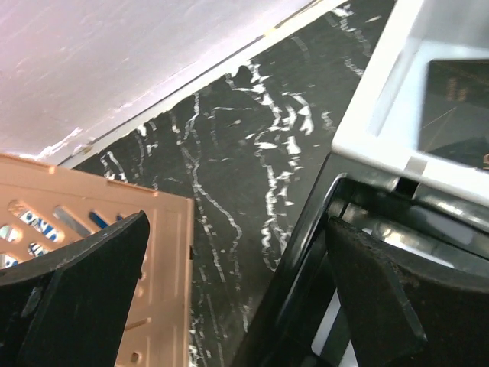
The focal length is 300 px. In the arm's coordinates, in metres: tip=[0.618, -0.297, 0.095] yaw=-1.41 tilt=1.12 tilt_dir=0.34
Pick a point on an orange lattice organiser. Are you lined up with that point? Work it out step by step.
Orange lattice organiser: at (53, 206)
Where the gripper would land if it went straight down: (273, 232)
Gap right in the image ≈ -0.074 m
Gap up in the image ≈ 0.006 m
Image right, in the arm's axes = (cos(yaw), sin(yaw)) = (cos(-1.41), sin(-1.41)) = (0.160, -0.987)
Image up, in the arm's axes = (-sin(yaw), cos(yaw)) = (0.987, 0.160)
Move = gap right * image right + gap up * image up = -0.074 * (0.160, -0.987) + 0.006 * (0.987, 0.160) = (-0.006, 0.074) m
New position = tip + move = (0.618, -0.297) + (-0.006, 0.074) = (0.612, -0.223) m
Length of the move = sqrt((-0.006)^2 + 0.074^2) = 0.074 m
Lined up (within 0.02 m)? 0.074 >= 0.02, so no
